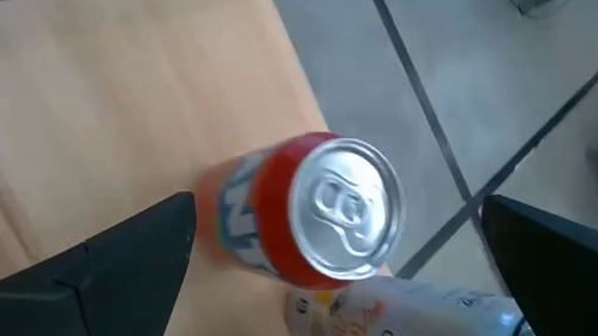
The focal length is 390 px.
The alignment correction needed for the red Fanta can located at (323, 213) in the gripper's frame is 0.7 cm to the left and 1.9 cm down.
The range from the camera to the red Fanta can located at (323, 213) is 14.2 cm.
